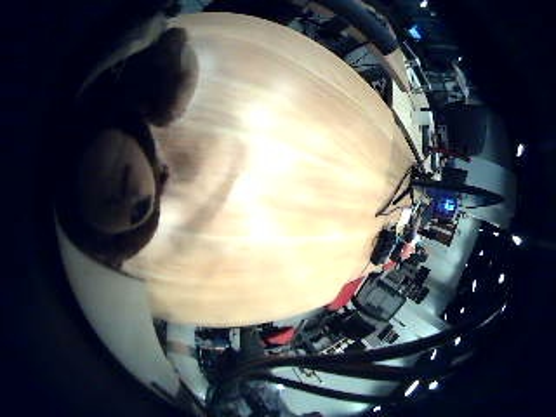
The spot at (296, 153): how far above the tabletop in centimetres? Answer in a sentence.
It's 0.0cm up.
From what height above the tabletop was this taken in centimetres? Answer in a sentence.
It's 19.9cm up.
